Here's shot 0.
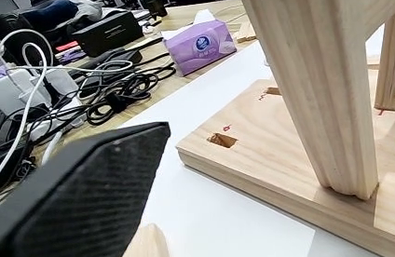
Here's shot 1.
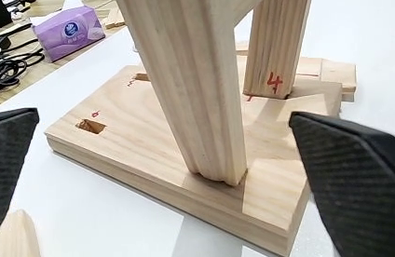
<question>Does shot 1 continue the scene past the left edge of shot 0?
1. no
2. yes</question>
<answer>1</answer>
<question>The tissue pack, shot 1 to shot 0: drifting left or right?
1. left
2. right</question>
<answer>2</answer>
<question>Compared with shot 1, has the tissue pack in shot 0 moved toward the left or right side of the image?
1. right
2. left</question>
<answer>1</answer>
